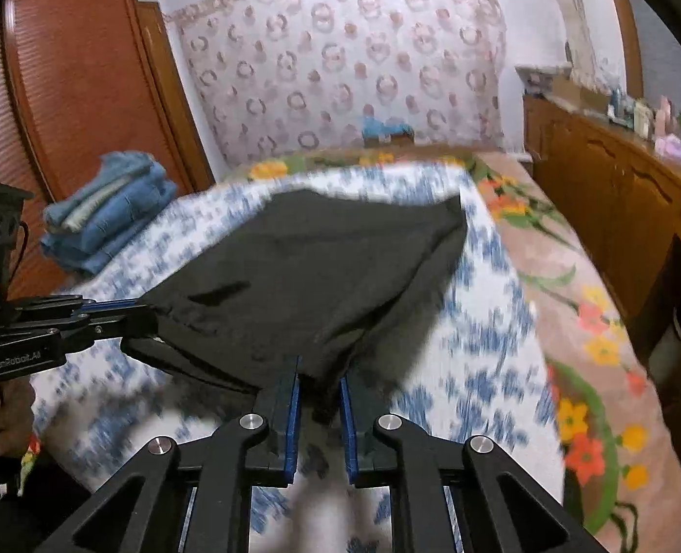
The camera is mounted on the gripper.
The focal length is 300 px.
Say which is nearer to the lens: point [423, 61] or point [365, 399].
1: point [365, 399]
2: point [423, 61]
1
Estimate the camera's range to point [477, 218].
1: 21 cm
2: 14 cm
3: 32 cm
3
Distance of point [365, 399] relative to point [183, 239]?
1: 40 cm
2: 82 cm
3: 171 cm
1
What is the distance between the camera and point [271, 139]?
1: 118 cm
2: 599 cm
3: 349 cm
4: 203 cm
4
